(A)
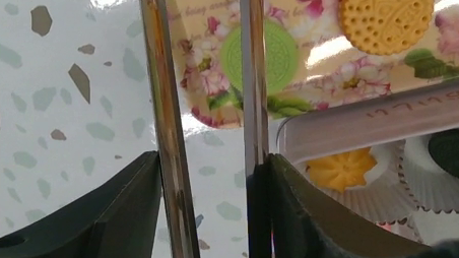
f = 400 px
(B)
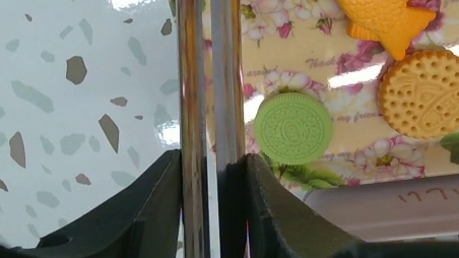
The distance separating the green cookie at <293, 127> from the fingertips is 3 in.
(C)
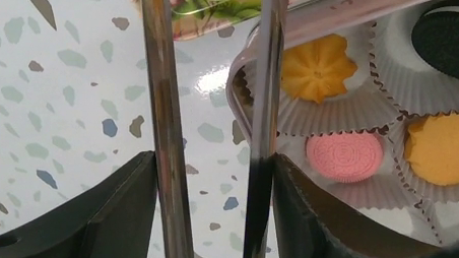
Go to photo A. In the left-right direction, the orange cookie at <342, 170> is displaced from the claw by 3 in to the right.
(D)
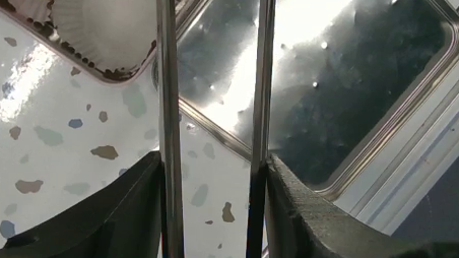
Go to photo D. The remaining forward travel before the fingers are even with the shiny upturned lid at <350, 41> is 6 in.
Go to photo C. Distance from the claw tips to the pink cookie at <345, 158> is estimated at 5 in.
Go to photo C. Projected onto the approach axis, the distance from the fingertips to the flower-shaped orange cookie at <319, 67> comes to 3 in.
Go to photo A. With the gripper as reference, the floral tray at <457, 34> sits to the right.
